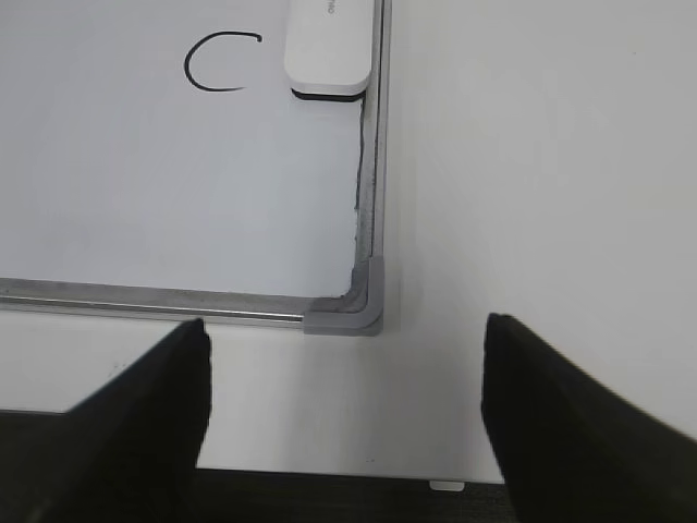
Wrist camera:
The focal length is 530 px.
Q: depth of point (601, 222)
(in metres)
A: 0.338 m.
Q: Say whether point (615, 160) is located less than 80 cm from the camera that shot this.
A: Yep.
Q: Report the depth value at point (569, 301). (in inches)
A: 12.4 in.
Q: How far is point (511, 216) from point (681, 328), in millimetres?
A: 114 mm.
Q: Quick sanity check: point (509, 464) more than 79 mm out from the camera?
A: Yep.
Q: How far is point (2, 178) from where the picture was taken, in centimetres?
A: 34.8 cm.
